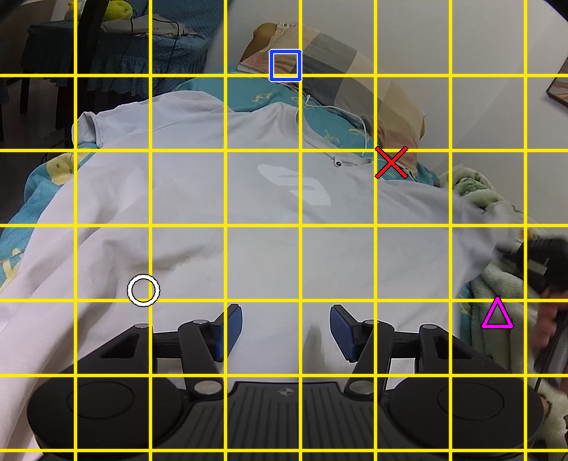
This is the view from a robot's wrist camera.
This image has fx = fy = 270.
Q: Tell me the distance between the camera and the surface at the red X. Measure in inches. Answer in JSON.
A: {"value_in": 28.5}
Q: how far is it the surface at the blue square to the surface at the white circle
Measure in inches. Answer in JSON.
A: {"value_in": 33.7}
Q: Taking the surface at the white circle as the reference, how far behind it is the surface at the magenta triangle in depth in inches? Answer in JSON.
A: {"value_in": 8.0}
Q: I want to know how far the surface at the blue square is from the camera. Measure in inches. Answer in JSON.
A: {"value_in": 28.7}
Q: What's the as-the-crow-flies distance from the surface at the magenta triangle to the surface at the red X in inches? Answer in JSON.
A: {"value_in": 20.8}
